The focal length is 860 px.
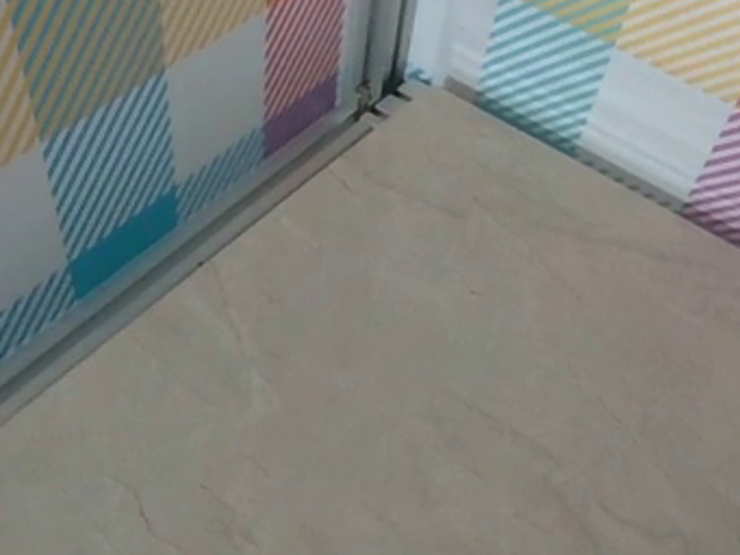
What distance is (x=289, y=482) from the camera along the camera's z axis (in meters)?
0.409

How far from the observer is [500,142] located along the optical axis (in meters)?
0.602

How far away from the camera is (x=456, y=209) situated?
0.551m

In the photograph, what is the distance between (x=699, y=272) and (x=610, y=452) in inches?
6.41

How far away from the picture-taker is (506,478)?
421 mm

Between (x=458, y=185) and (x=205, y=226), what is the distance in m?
0.169

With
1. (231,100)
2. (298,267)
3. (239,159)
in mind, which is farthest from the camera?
(239,159)

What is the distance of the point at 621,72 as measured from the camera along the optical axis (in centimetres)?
56.4

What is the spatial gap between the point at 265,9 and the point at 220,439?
272 mm

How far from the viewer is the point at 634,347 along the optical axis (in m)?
0.488

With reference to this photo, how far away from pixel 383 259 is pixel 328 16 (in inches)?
7.81

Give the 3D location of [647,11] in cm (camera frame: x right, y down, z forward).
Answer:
(17.4, -16.6, 53.2)

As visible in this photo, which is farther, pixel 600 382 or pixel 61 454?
pixel 600 382

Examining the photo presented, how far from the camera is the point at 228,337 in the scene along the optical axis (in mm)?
463

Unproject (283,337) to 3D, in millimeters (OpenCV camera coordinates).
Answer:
(-46, 33, 467)

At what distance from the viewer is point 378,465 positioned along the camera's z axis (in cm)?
41.9

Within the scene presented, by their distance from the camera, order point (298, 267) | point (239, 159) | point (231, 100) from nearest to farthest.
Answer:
point (298, 267) < point (231, 100) < point (239, 159)

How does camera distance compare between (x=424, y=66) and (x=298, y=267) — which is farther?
(x=424, y=66)

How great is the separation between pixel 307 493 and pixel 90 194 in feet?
0.691

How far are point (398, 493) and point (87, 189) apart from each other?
23.8 centimetres

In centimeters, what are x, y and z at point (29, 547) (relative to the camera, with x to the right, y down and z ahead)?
(-14.8, 11.8, 37.4)

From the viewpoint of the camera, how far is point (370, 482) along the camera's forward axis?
413mm

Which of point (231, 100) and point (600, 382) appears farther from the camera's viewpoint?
point (231, 100)
